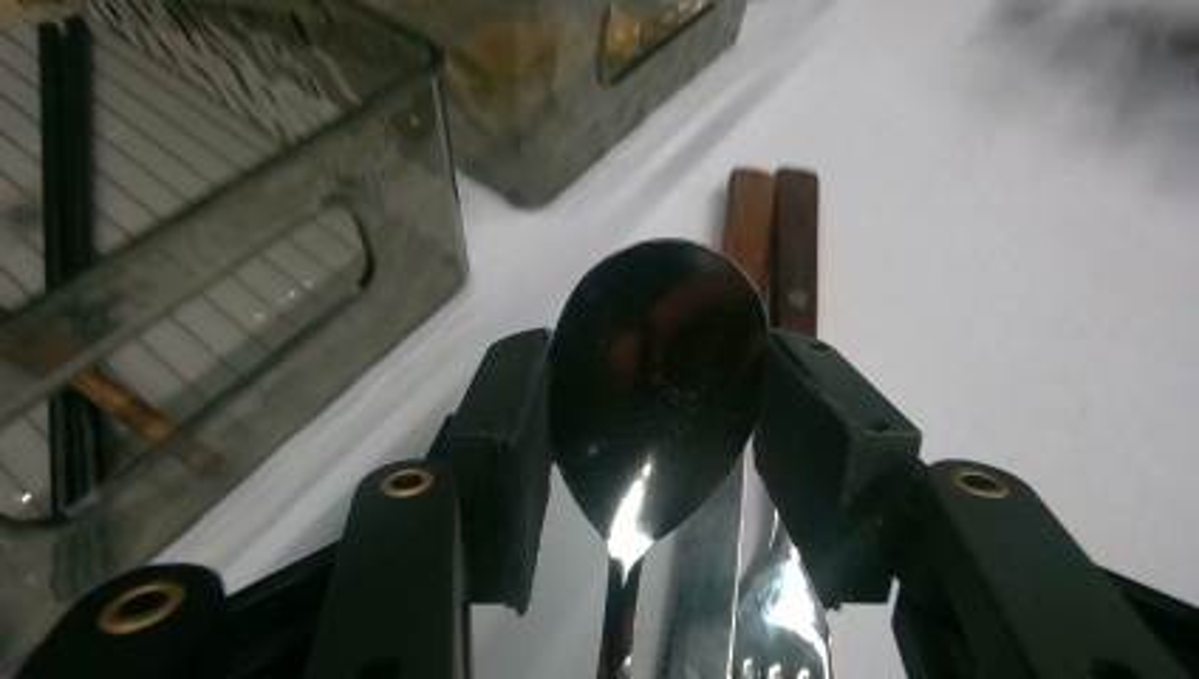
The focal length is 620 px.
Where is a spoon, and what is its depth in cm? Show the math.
Location: (660, 335)
Edges: (555, 459), (733, 459)
Span in pixels = 733 − 555 = 178 px
True span ≈ 2.8 cm
Depth = focal length × true span ÷ span in pixels = 620 × 2.8 ÷ 178 = 9.8 cm
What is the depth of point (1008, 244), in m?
0.223
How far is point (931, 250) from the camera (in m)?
0.218
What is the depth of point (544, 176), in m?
0.205
